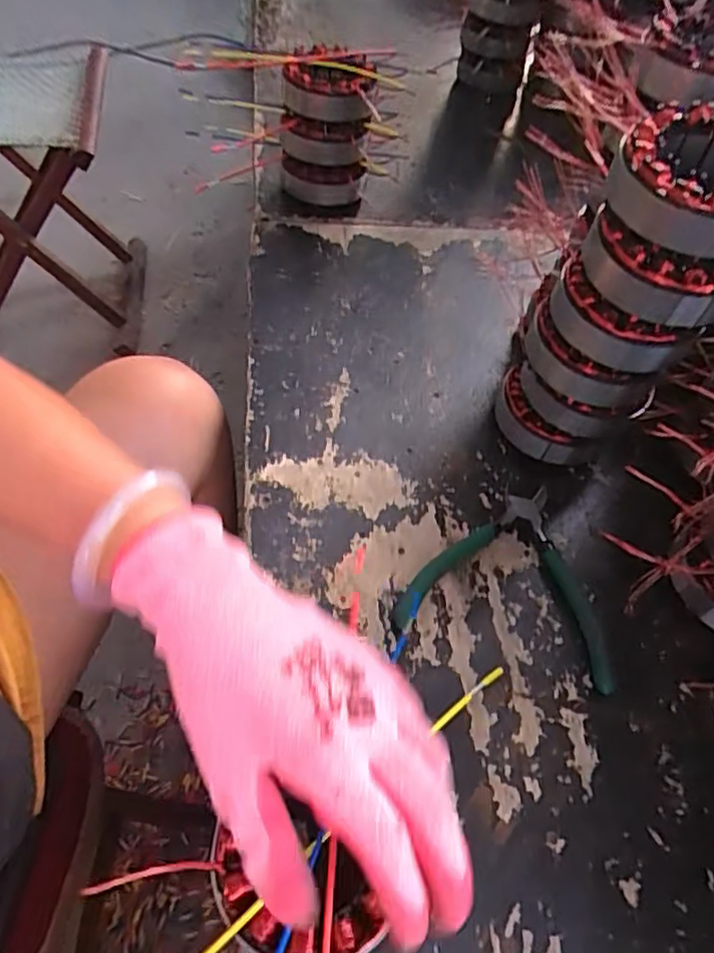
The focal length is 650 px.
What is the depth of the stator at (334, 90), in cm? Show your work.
Edges: (282, 82), (375, 82)
Actual size ≈ 9.0 cm
Size in pixels = 375 − 282 = 93 px
Depth = focal length × actual size ÷ size in pixels = 650 × 9.0 ÷ 93 = 62.9 cm
